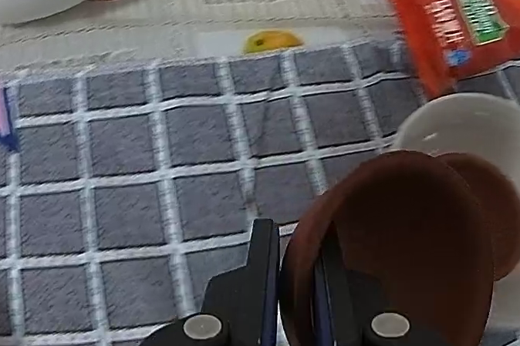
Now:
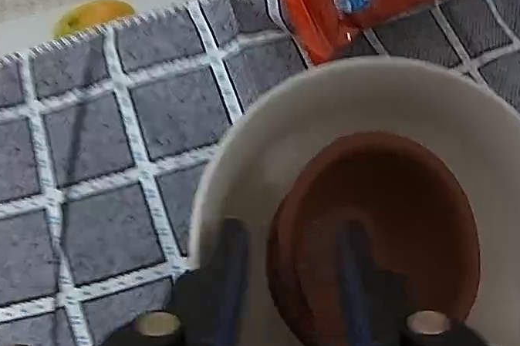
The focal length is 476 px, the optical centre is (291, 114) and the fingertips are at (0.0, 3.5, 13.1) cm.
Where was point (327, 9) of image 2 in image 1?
[440, 63]
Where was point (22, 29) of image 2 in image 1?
[217, 40]
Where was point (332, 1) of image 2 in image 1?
[443, 57]
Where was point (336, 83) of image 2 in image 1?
[461, 108]
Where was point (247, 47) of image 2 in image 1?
[382, 80]
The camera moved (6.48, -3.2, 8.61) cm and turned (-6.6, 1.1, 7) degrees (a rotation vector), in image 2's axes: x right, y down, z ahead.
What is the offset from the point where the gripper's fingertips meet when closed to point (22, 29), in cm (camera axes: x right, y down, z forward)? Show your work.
Match in image 1: (217, 40)
Lens distortion: too large to triangulate
Depth by eye ~ 19.0 cm
Right of the camera ~ -12.3 cm
Down from the camera ~ -3.9 cm
From the fingertips = (right, down, depth) - fingertips = (-12.3, -3.9, 19.0) - (0.0, 3.5, 13.1) = (-12.3, -7.4, 5.9) cm
Between the fingers? no
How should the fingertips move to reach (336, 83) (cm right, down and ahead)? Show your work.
Match in image 1: (461, 108)
Lens distortion: too large to triangulate
Depth by eye ~ 14.8 cm
Right of the camera = (x - centre x) * depth / focal length = (336 - 291) * 14.8 / 476 = 1.4 cm
Down from the camera = (y - centre y) * depth / focal length = (83 - 114) * 14.8 / 476 = -1.0 cm
From the fingertips = (right, down, depth) - fingertips = (1.4, -1.0, 14.8) - (0.0, 3.5, 13.1) = (1.4, -4.5, 1.7) cm
Between the fingers? no
